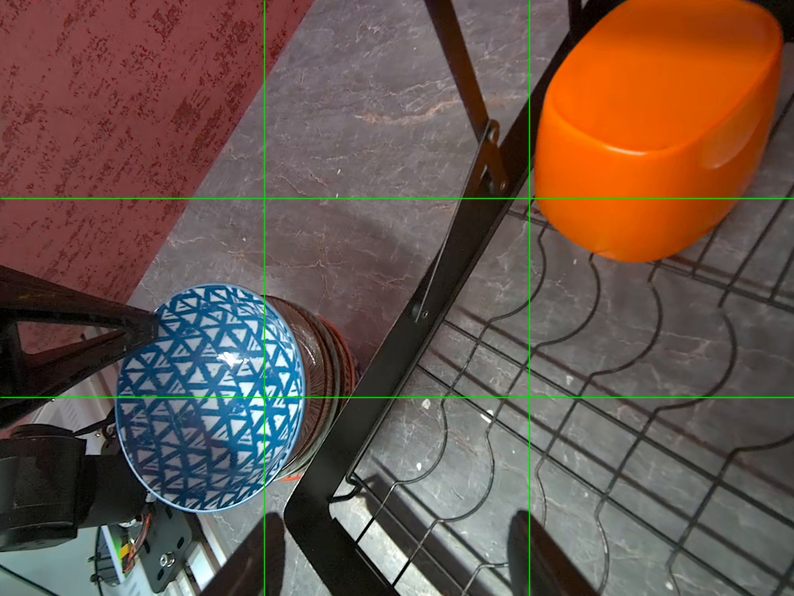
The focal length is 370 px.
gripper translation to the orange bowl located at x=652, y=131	12cm right, then 9cm up, then 13cm forward
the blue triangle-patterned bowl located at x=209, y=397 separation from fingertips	19cm
